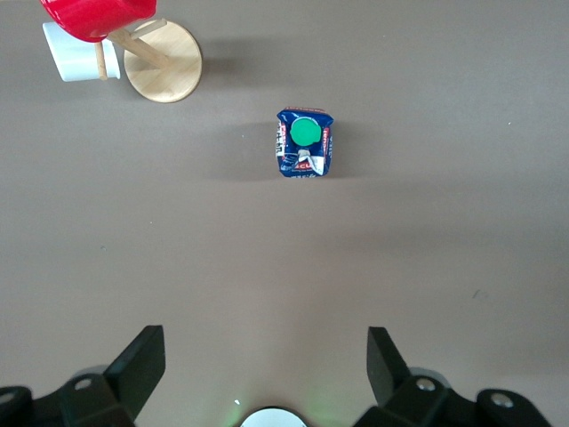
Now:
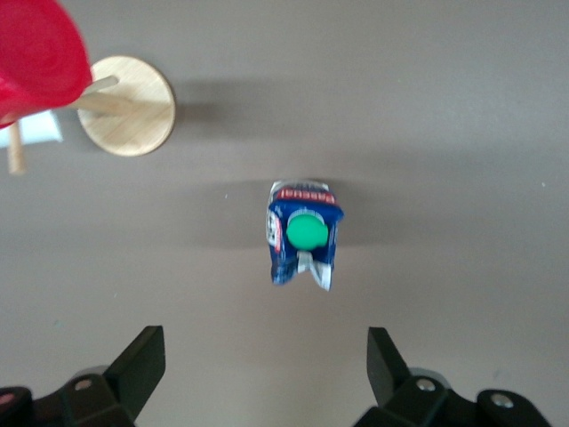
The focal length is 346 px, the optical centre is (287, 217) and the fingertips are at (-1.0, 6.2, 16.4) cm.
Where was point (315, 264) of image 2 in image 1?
[311, 157]
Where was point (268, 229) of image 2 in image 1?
[277, 148]
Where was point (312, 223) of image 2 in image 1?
[309, 125]
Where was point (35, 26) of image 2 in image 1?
out of view
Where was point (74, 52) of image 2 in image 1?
out of view
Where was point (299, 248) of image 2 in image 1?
[300, 146]
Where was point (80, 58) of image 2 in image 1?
out of view
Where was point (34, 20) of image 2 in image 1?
out of view
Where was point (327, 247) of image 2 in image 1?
[320, 142]
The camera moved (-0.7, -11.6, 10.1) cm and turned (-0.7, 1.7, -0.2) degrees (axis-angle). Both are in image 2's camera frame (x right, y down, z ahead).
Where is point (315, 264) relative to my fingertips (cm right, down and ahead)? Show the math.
Same point in image 1: (311, 157)
Lens distortion: small
With the camera's turn undone = (311, 157) rotated by (0.7, -1.7, 0.2) degrees = (301, 153)
Disparity in y = 153 - 264 = -111 px
Pixels from centre = 153 - 217 = -64 px
Depth = (focal length * move down - pixels from centre * move ahead) / disparity = (346 * (-11.6) - (-64) * 10.1) / (-111) = (-4013.6 - (-646.4)) / (-111) = -3367.2 / (-111) = 30.3 cm
Right of the camera = (x - centre x) * depth / focal length = (315 - 287) * 30.3 / 346 = 2.5 cm
Down from the camera = (y - centre y) * depth / focal length = (264 - 217) * 30.3 / 346 = 4.1 cm
Offset = (right, down, depth) - fingertips = (2.5, 4.1, 30.3) - (-1.0, 6.2, 16.4) = (3.5, -2.1, 13.9) cm
If I closed now, would that point be between the fingertips? no
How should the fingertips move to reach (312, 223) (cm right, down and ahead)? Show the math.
Same point in image 1: (309, 125)
Lens distortion: small
With the camera's turn undone = (309, 125) rotated by (0.7, -1.7, 0.2) degrees = (299, 121)
Disparity in y = 121 - 223 = -102 px
Pixels from centre = 121 - 217 = -96 px
Depth = (focal length * move down - pixels from centre * move ahead) / disparity = (346 * (-11.6) - (-96) * 10.1) / (-102) = (-4013.6 - (-969.6)) / (-102) = -3044 / (-102) = 29.8 cm
Right of the camera = (x - centre x) * depth / focal length = (312 - 287) * 29.8 / 346 = 2.2 cm
Down from the camera = (y - centre y) * depth / focal length = (223 - 217) * 29.8 / 346 = 0.5 cm
Offset = (right, down, depth) - fingertips = (2.2, 0.5, 29.8) - (-1.0, 6.2, 16.4) = (3.2, -5.7, 13.4) cm
If I closed now, would that point be between the fingertips? no
